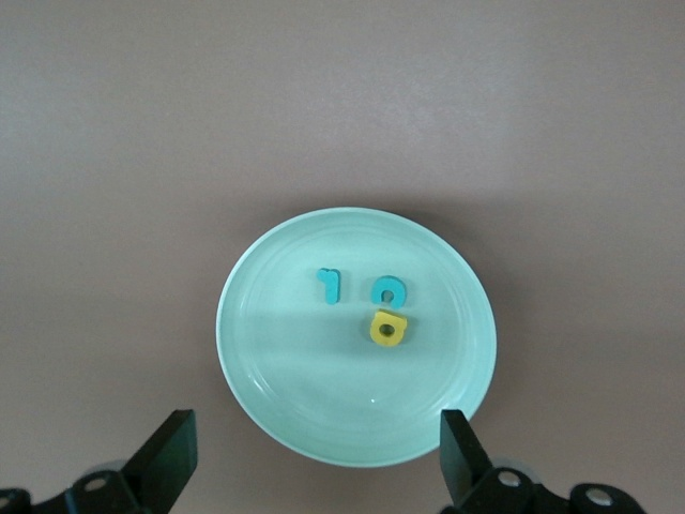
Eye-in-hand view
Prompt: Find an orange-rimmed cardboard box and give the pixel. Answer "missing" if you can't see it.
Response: missing

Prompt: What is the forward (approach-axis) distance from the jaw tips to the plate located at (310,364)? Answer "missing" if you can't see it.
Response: Roughly 151 mm.

